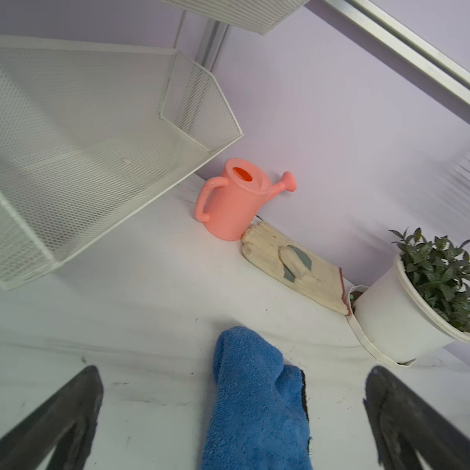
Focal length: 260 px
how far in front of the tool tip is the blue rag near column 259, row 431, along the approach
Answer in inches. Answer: 3.8 inches ahead.
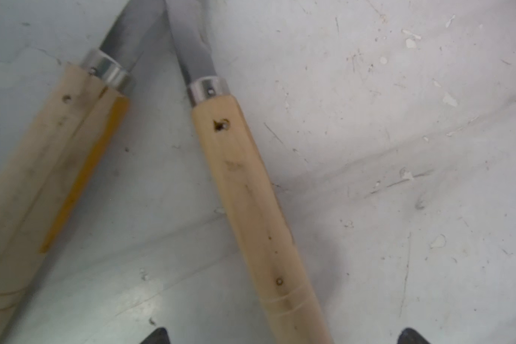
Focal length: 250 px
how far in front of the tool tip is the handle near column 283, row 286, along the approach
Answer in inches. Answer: 0.5 inches ahead.
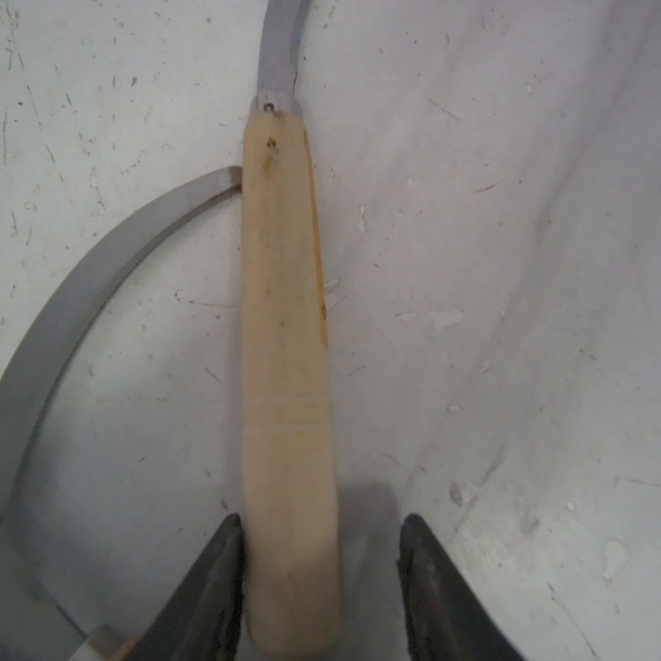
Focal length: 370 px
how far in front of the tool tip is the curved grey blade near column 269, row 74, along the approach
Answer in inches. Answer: 3.6 inches ahead.
